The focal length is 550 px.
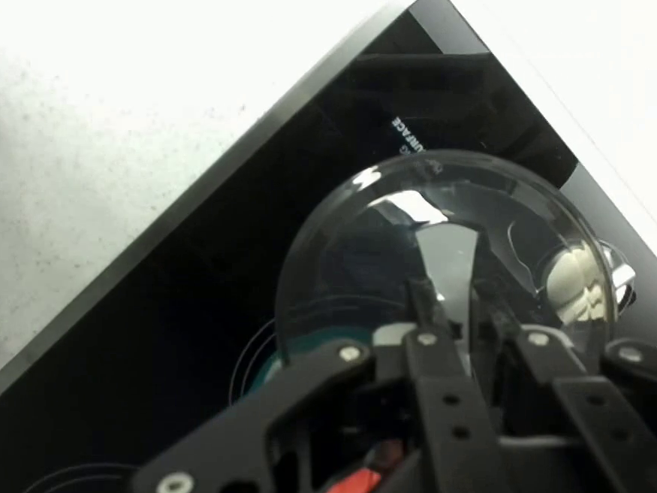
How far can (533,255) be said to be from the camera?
6.48 inches

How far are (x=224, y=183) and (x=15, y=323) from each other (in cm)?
15.2

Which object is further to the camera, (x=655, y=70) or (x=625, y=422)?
(x=655, y=70)

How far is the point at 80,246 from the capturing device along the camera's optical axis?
0.990 feet

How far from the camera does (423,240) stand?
0.165 metres

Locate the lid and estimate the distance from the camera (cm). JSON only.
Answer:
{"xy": [352, 252], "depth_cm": 17.1}

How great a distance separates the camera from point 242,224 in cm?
28.3

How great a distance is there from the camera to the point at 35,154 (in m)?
0.291

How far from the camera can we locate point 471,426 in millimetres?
91

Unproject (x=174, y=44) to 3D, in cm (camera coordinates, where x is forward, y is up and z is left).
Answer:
(26.6, 9.7, 7.3)

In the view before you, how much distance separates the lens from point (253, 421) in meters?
0.099

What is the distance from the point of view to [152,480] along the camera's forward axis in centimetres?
8.6

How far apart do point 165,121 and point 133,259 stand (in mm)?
76

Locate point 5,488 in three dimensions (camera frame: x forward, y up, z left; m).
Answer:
(0.353, -0.151, 0.202)

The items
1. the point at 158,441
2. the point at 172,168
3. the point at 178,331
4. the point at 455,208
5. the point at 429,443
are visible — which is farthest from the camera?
the point at 158,441

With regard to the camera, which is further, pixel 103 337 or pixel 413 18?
pixel 103 337

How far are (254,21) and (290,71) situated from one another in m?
0.028

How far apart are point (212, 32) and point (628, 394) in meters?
0.232
